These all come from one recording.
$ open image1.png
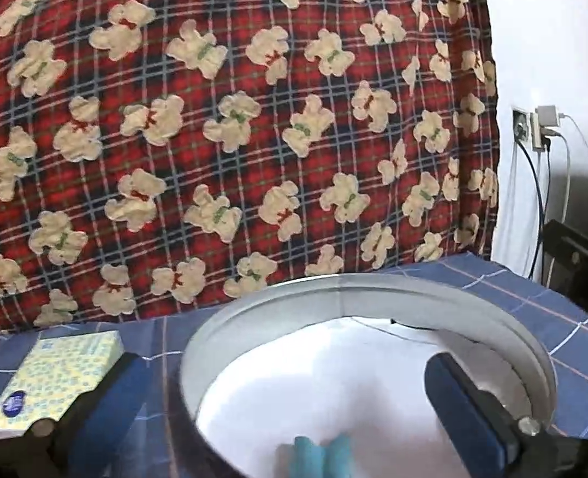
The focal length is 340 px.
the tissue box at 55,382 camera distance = 18.4 cm
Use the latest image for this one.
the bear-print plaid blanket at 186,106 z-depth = 36.0 cm
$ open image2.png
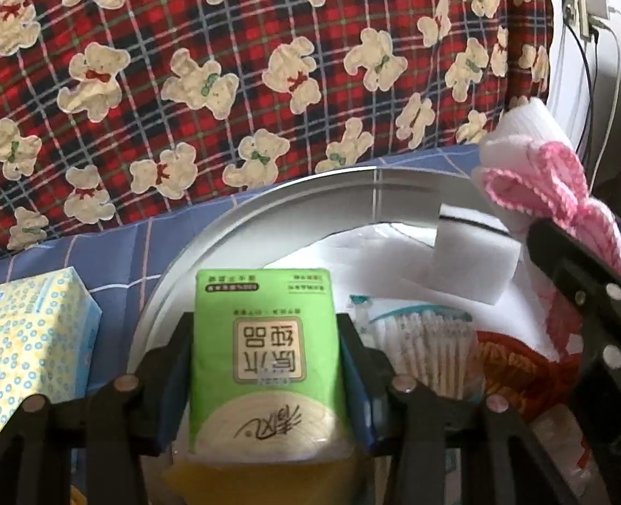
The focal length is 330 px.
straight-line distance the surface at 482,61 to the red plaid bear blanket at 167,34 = 39.2 cm
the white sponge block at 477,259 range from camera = 18.8 cm
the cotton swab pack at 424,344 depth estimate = 12.5 cm
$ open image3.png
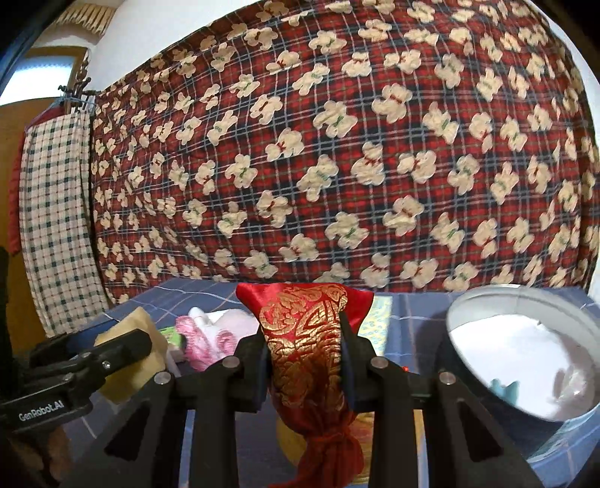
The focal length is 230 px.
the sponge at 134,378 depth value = 10.6 cm
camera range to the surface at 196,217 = 50.6 cm
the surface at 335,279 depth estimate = 47.5 cm
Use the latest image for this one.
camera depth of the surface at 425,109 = 30.6 cm
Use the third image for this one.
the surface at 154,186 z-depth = 52.0 cm
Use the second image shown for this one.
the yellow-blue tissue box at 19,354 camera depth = 12.1 cm
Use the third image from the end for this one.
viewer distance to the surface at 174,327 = 37.6 cm
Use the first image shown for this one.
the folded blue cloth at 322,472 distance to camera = 15.8 cm
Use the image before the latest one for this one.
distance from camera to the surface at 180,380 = 8.6 cm
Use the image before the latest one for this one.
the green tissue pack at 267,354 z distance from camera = 9.7 cm
